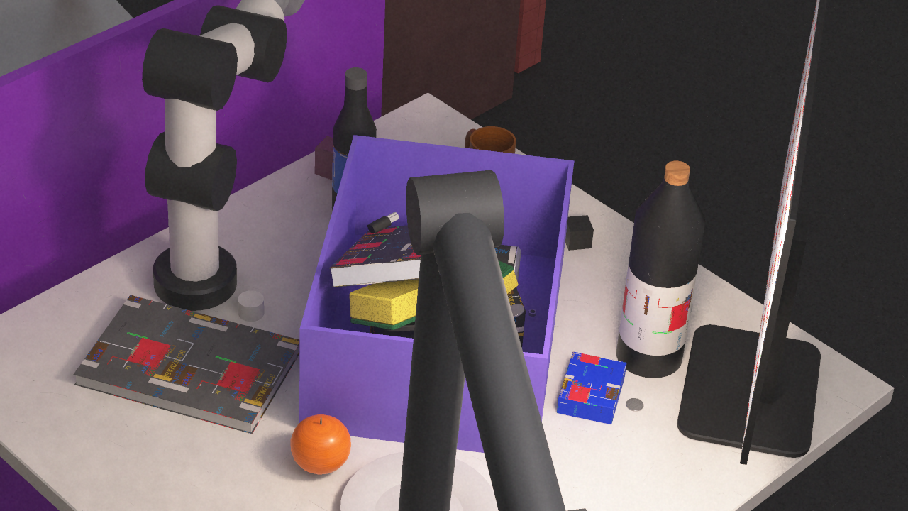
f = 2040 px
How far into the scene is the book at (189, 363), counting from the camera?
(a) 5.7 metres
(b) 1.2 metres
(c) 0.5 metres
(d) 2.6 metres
(d) 2.6 metres

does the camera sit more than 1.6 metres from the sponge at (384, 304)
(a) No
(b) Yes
(b) Yes

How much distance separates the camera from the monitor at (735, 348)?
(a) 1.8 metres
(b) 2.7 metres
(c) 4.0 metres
(b) 2.7 metres

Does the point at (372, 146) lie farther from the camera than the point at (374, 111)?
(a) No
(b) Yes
(a) No

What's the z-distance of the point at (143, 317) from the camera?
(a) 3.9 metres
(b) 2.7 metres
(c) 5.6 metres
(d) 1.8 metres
(b) 2.7 metres

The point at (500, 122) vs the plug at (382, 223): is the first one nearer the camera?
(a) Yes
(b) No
(b) No

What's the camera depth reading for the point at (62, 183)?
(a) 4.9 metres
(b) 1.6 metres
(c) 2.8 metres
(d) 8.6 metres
(c) 2.8 metres

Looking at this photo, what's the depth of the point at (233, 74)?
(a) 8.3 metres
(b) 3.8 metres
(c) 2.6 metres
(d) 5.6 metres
(c) 2.6 metres

